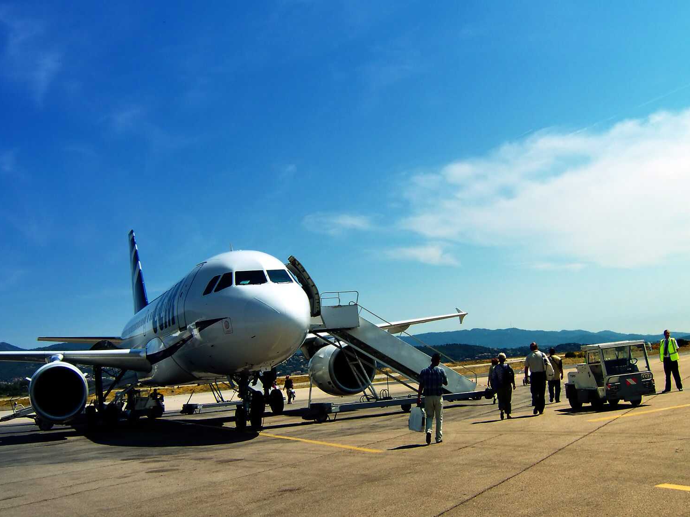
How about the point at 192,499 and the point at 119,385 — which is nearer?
the point at 192,499

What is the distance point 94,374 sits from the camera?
19846 mm

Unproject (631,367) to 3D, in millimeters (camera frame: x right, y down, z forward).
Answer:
(7114, 2720, 13958)

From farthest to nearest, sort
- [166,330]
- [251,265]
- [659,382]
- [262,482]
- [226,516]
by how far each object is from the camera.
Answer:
[659,382], [166,330], [251,265], [262,482], [226,516]

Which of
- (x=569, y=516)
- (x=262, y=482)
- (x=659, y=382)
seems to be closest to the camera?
(x=569, y=516)

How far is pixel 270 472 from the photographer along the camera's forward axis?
8104 mm

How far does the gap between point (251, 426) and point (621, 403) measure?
31.3ft

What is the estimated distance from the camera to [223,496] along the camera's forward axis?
22.0ft

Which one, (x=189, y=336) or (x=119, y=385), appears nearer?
(x=189, y=336)

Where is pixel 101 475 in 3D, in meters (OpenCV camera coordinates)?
(-3.96, 3.53, 9.10)

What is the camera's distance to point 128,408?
2128 cm

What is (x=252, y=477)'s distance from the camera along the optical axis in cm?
787

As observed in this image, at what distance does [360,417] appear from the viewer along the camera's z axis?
670 inches

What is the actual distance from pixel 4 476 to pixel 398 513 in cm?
788

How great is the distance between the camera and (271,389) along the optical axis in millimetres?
21864

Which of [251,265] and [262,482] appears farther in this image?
[251,265]

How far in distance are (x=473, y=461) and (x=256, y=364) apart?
707 cm

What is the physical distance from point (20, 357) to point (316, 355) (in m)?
10.3

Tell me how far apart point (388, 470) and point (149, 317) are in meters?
15.7

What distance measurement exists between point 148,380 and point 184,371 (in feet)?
13.1

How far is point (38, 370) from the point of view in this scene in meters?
15.9

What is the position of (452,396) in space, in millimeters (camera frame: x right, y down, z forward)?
(3408, 4413, 17836)

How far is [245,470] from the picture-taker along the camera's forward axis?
8.48 meters
